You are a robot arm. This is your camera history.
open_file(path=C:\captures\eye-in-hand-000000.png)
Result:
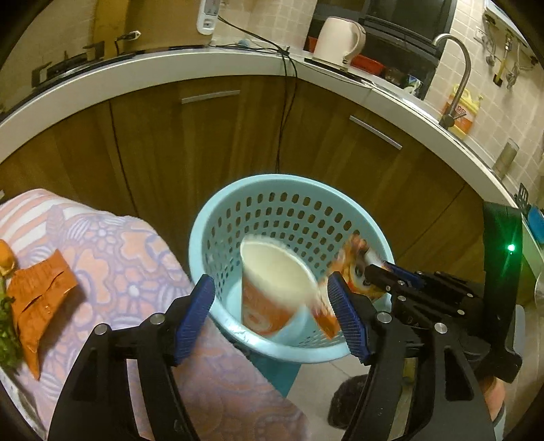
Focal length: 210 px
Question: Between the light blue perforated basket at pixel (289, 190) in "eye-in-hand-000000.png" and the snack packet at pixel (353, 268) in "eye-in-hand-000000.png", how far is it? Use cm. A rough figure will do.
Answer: About 18 centimeters.

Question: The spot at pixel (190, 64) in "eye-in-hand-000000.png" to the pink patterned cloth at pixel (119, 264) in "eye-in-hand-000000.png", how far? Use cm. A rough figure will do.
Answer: Roughly 32 centimeters.

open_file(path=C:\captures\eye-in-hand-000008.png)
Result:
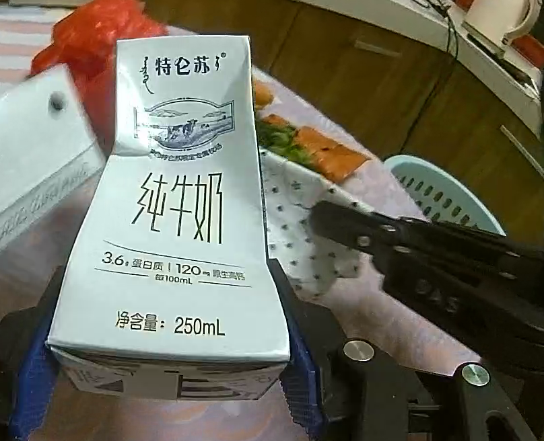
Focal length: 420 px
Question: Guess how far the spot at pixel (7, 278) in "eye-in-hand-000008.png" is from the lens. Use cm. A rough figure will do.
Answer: The camera is 16 centimeters from the spot at pixel (7, 278) in "eye-in-hand-000008.png".

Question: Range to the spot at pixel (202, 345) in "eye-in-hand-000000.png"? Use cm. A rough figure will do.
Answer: About 11 centimeters from the camera.

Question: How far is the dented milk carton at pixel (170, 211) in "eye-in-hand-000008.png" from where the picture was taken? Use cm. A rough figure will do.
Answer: Approximately 12 centimeters.

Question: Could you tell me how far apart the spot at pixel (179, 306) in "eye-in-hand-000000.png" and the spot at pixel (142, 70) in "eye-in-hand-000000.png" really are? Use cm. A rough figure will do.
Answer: Around 33 centimeters.

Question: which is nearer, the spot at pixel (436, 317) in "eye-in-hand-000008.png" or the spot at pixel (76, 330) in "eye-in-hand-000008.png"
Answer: It's the spot at pixel (76, 330) in "eye-in-hand-000008.png".

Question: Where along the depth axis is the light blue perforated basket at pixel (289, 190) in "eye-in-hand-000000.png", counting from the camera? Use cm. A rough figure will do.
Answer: Depth: 34 centimeters.

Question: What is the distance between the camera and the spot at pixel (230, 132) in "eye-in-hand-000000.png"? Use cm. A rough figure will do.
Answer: Close to 47 centimeters.

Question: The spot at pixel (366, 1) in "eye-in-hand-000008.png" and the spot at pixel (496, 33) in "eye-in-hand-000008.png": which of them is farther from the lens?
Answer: The spot at pixel (496, 33) in "eye-in-hand-000008.png".

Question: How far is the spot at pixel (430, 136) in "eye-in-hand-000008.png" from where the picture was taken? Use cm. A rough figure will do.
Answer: It's 86 centimeters away.

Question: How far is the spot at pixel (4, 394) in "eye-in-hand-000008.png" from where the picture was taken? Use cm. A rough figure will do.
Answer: About 6 centimeters.

